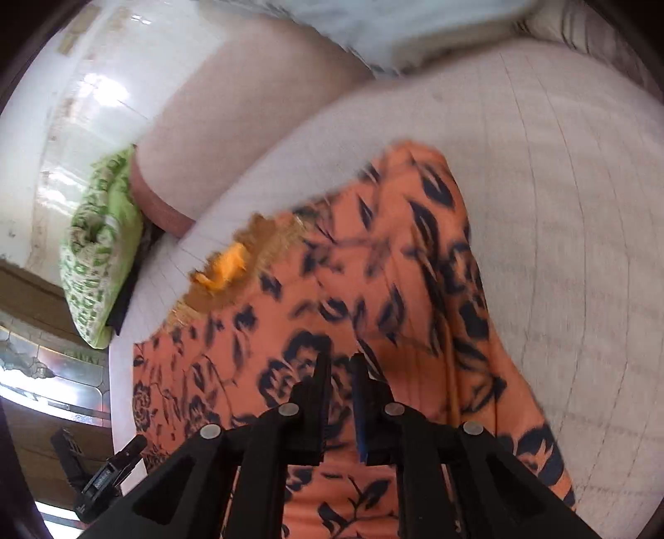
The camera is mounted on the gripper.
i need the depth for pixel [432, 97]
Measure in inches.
around 7.4 inches
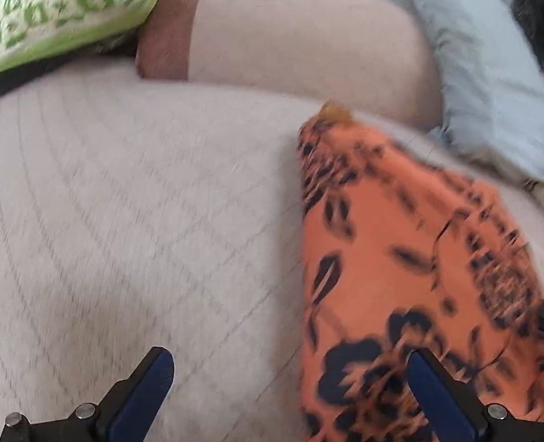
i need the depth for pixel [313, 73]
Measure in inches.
around 16.6 inches
